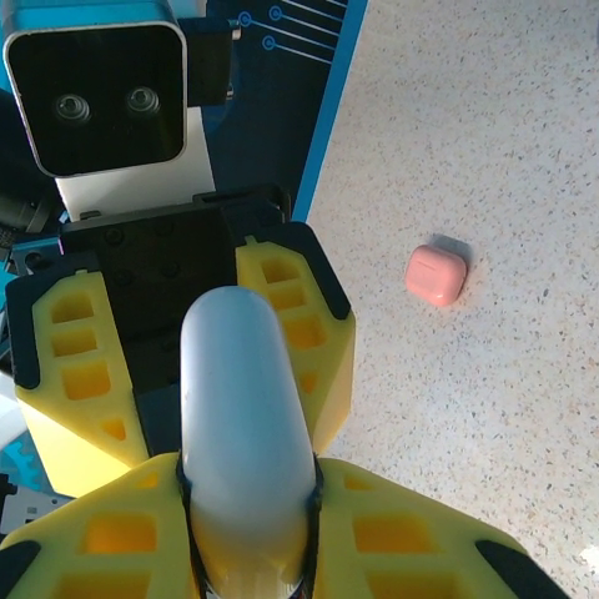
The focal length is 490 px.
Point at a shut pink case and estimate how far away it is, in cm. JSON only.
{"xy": [436, 275], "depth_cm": 39.8}
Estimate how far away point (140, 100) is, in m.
0.12
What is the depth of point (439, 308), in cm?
41.7
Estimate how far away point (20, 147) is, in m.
0.21
